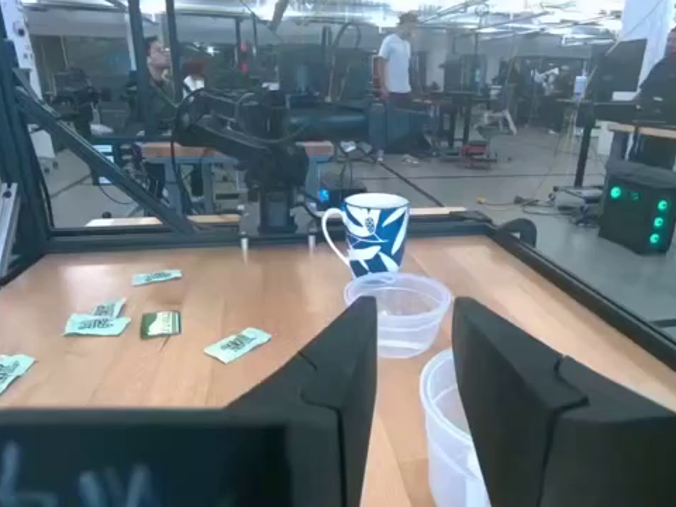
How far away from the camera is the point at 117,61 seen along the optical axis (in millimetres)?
3987

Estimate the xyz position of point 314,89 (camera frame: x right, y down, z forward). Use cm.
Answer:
(-3.2, -23.3, 65.2)

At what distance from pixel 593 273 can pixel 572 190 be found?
1404 mm

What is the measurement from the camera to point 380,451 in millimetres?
328

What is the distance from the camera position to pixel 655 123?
3213 millimetres

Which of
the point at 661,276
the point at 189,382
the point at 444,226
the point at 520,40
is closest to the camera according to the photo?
the point at 189,382

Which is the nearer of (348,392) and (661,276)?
(348,392)

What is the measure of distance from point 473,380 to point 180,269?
0.61 m

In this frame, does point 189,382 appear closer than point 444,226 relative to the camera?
Yes

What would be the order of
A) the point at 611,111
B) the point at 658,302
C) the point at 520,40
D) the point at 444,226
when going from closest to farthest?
the point at 444,226, the point at 658,302, the point at 611,111, the point at 520,40

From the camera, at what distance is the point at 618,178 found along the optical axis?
3.24 metres

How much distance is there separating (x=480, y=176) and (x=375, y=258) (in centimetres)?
428.2

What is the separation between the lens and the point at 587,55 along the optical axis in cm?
414.3

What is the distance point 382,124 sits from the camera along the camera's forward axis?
0.60 meters

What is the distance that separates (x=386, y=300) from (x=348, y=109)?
0.950 ft

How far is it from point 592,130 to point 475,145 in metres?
1.11

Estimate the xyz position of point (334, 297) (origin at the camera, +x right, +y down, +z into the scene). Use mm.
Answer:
(-3, 55, 569)

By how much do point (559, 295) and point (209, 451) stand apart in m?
0.61

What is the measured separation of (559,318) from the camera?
508 mm

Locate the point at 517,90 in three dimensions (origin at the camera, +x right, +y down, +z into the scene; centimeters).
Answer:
(179.9, -162.8, 443.3)

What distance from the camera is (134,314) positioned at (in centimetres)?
52.9

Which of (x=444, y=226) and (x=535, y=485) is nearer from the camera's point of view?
(x=535, y=485)

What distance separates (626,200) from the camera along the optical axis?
3.17 meters
